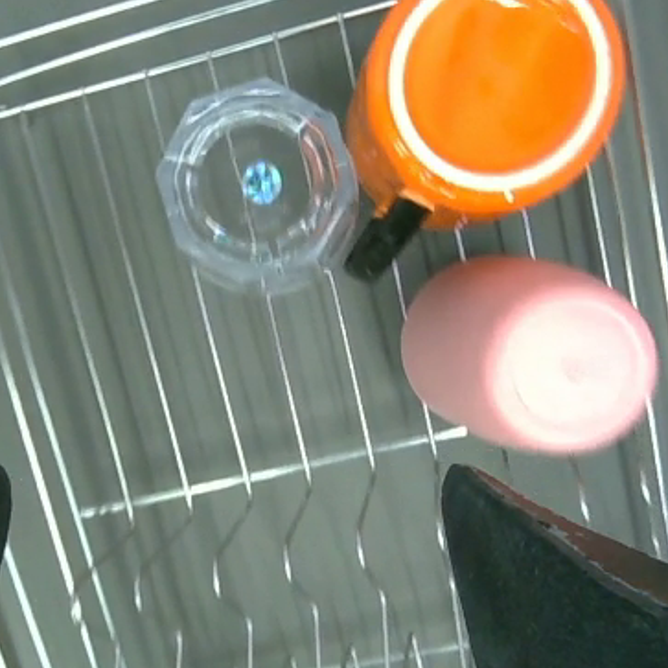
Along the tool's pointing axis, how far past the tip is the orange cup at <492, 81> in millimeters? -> 143 millimeters.
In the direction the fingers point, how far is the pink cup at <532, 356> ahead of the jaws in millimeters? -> 68 millimeters.
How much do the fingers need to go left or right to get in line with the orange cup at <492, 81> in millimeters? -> Right: 85 millimeters.
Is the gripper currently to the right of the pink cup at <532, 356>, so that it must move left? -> No.
